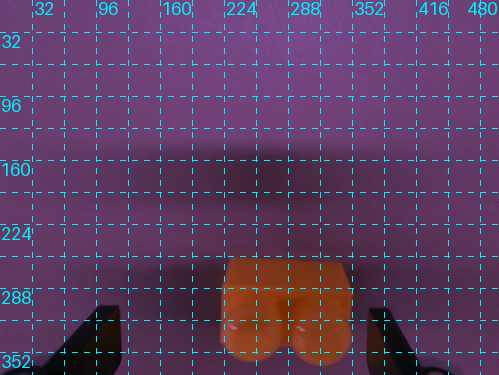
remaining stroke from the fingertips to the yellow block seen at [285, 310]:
4 centimetres
